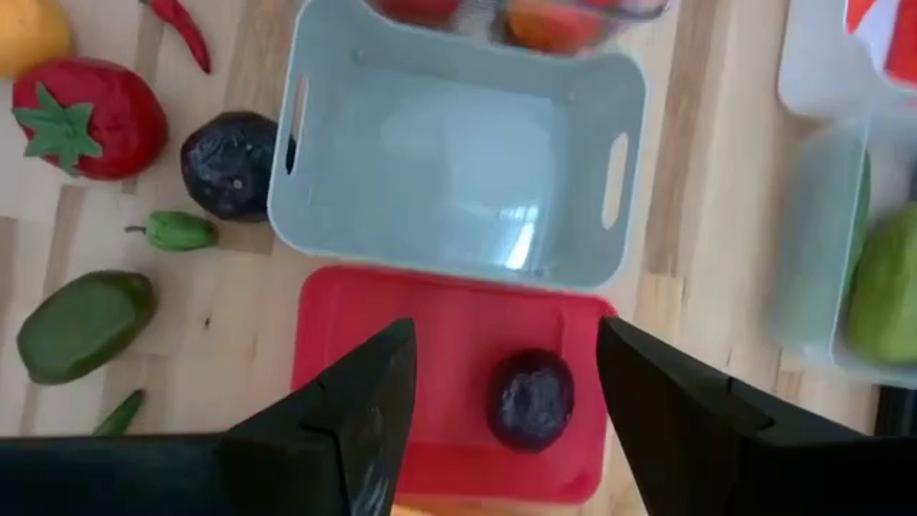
Which side of centre would the green avocado-like fruit near (x=83, y=323) appear on in a copy of this photo wrongly mirrored left-to-right twice, left or right?
1) right
2) left
-> 2) left
Would shoving the red strawberry near (x=79, y=116) rightward bring it closer to the middle of the picture?
1) yes
2) no
-> 1) yes
